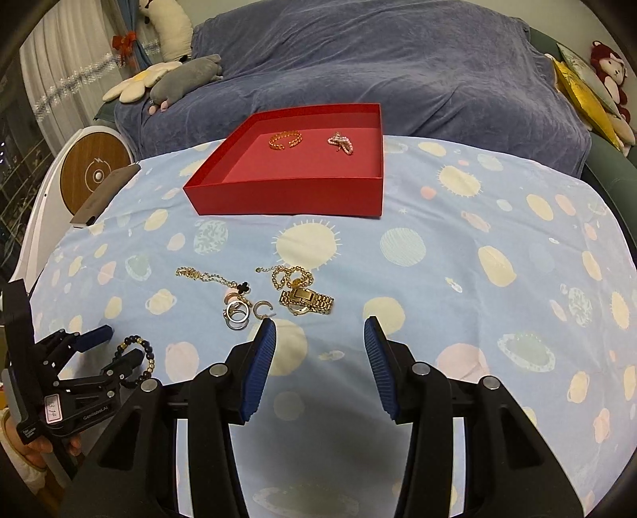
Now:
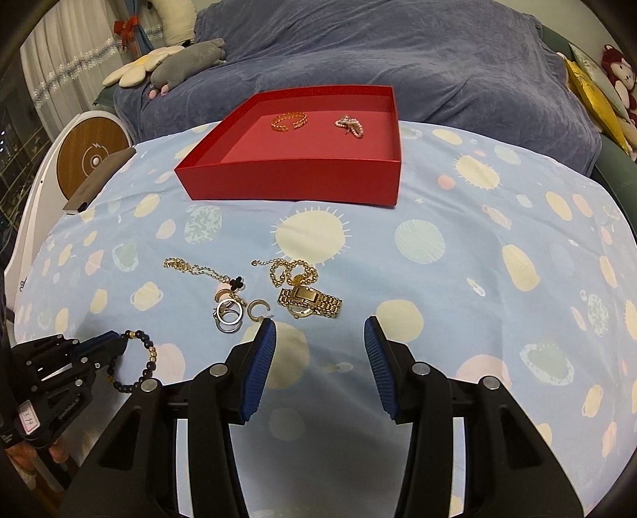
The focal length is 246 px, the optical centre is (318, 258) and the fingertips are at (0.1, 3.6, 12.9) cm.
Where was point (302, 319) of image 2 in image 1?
[300, 316]
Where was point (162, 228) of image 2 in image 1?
[172, 241]
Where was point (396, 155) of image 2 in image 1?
[380, 172]
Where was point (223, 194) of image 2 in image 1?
[227, 209]
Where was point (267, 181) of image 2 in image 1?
[267, 198]
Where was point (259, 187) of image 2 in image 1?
[260, 203]
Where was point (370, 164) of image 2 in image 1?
[357, 181]
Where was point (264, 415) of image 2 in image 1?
[268, 398]
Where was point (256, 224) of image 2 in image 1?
[259, 236]
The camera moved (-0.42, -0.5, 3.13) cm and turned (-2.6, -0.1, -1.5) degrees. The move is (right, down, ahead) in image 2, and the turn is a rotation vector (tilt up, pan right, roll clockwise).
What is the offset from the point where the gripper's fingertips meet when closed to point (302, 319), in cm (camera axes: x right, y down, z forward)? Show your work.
Match in image 1: (300, 316)
Lens distortion: small
Without the rotation = (300, 316) rotated by (2.6, 0.1, 1.5) degrees = (299, 304)
Parallax in y = 304 - 319 = -15 px
Pixels from centre = 304 - 258 = 46 px
Depth = (focal length * move down - pixels from centre * move ahead) / parallax = (246 * (-0.5) - 46 * 3.13) / (-15) = (-123 - 143.98) / (-15) = -266.98 / (-15) = 17.8 cm
Right of the camera = (x - centre x) * depth / focal length = (302 - 318) * 17.8 / 246 = -1.2 cm
Down from the camera = (y - centre y) * depth / focal length = (319 - 258) * 17.8 / 246 = 4.4 cm
Offset = (right, down, depth) - fingertips = (-1.2, 4.4, 17.8) - (0.1, 3.6, 12.9) = (-1.3, 0.8, 4.9) cm
If I closed now, would that point be between the fingertips? no
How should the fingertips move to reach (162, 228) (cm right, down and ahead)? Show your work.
Match in image 1: (172, 241)
Lens distortion: too large to triangulate
Depth ~ 24.7 cm
Right of the camera ~ -18.6 cm
Down from the camera ~ -3.6 cm
Offset = (right, down, depth) - fingertips = (-18.6, -3.6, 24.7) - (0.1, 3.6, 12.9) = (-18.7, -7.2, 11.8) cm
If I closed now, would that point be between the fingertips? no
